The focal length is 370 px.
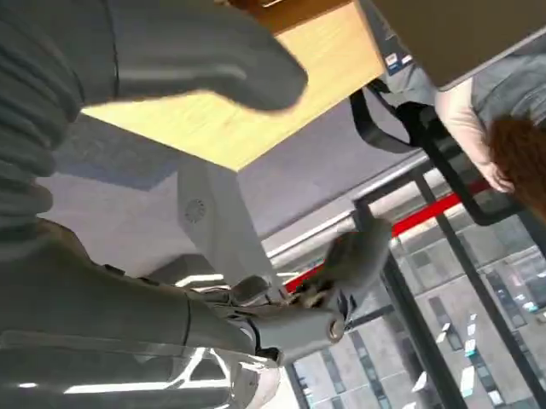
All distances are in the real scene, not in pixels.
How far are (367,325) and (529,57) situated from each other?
119.47 inches

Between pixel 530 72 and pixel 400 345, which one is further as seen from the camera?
pixel 400 345

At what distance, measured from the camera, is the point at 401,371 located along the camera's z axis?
10.455ft

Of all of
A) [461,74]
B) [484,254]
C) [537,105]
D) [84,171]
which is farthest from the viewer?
[484,254]

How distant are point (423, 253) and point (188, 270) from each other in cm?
208.7

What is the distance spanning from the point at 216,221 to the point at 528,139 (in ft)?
3.25

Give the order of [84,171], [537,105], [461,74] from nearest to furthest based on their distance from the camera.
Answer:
[461,74]
[537,105]
[84,171]

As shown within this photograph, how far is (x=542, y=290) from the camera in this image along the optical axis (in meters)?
2.62

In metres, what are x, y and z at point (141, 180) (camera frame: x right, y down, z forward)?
(-0.698, -0.130, 2.033)

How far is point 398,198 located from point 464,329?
1281 mm

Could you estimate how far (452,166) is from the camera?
3.657 feet

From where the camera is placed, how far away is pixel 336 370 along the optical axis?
11.582 ft

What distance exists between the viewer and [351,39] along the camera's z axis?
0.53 m

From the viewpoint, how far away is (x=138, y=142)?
1.76 m

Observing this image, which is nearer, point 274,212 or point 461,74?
point 461,74

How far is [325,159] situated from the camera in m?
2.64

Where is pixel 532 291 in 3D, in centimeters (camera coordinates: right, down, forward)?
(199.5, 67.3, 264.9)

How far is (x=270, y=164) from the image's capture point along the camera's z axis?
2442mm

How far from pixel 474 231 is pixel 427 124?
2.28 m

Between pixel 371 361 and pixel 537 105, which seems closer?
pixel 537 105

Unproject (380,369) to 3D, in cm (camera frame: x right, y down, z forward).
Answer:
(98.9, 152.3, 330.2)

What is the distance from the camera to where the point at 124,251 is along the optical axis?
2.76 meters

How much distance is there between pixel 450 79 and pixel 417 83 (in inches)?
30.42
